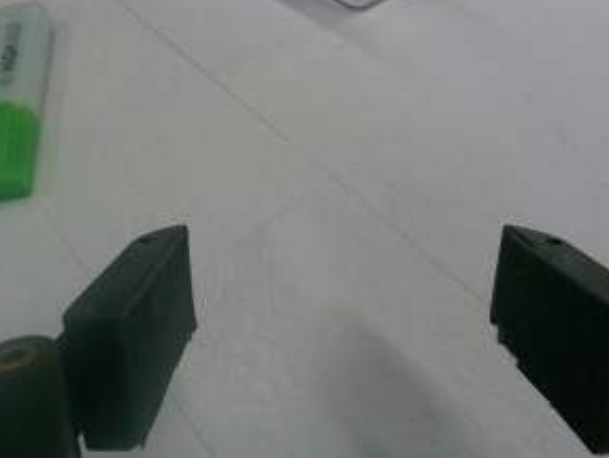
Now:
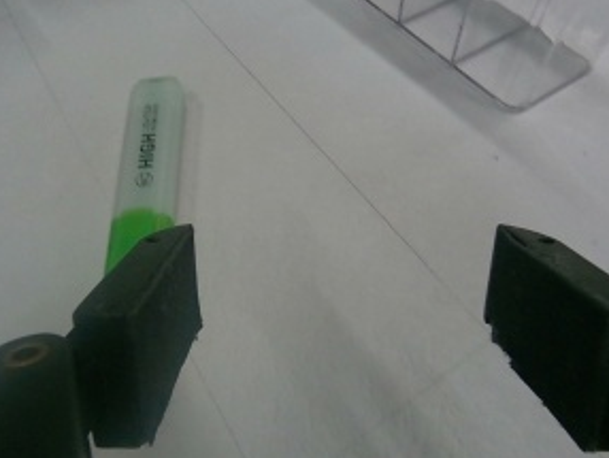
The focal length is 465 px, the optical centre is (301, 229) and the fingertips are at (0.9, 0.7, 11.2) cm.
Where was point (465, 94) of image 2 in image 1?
[315, 2]
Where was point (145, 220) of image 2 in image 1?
[5, 112]
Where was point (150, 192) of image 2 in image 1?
[10, 92]
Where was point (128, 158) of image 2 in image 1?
out of view
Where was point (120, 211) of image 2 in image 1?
out of view
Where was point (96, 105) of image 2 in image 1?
out of view
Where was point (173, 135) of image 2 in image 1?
[38, 48]
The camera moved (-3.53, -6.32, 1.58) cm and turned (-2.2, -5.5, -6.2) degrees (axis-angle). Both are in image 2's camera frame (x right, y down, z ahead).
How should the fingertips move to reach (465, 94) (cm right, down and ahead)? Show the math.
Same point in image 1: (315, 2)
Lens distortion: small
Corrected for the turn = (315, 2) rotated by (2.2, 5.5, 6.2) degrees = (387, -18)
Shift in y = -18 - 94 = -112 px
Pixels from centre = -18 - 229 = -247 px
Depth = (focal length × move down - pixels from centre × move ahead) / shift = (465 × (-6.32) - (-247) × 1.58) / (-112) = (-2938.8 - (-390.26)) / (-112) = -2548.54 / (-112) = 22.8 cm
Right of the camera = (x - centre x) × depth / focal length = (465 - 301) × 22.8 / 465 = 8.0 cm
Down from the camera = (y - centre y) × depth / focal length = (94 - 229) × 22.8 / 465 = -6.6 cm
Offset = (right, down, depth) - fingertips = (8.0, -6.6, 22.8) - (0.9, 0.7, 11.2) = (7.1, -7.3, 11.6) cm
Between the fingers? no
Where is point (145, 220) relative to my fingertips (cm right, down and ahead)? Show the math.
Same point in image 1: (5, 112)
Lens distortion: small
Corrected for the turn = (5, 112) rotated by (2.2, 5.5, 6.2) degrees = (76, 72)
Shift in y = 72 - 220 = -148 px
Pixels from centre = 72 - 229 = -157 px
Depth = (focal length × move down - pixels from centre × move ahead) / shift = (465 × (-6.32) - (-157) × 1.58) / (-148) = (-2938.8 - (-248.06)) / (-148) = -2690.74 / (-148) = 18.2 cm
Right of the camera = (x - centre x) × depth / focal length = (145 - 301) × 18.2 / 465 = -6.1 cm
Down from the camera = (y - centre y) × depth / focal length = (220 - 229) × 18.2 / 465 = -0.4 cm
Offset = (right, down, depth) - fingertips = (-6.1, -0.4, 18.2) - (0.9, 0.7, 11.2) = (-7.0, -1.1, 7.0) cm
Between the fingers? no
